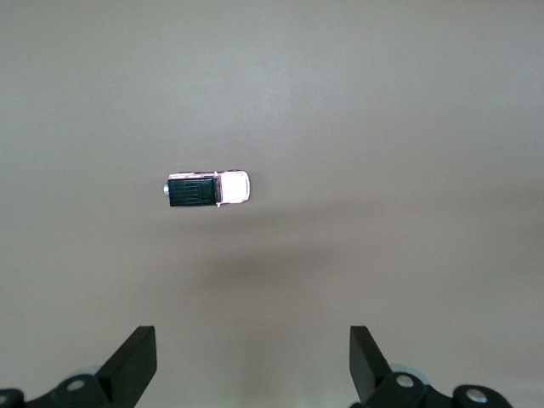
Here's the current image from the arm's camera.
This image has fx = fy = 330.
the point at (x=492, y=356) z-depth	63 centimetres
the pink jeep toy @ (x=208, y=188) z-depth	50 centimetres
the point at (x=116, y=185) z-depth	54 centimetres
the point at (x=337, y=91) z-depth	52 centimetres
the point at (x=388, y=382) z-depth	11 centimetres
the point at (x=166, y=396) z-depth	62 centimetres
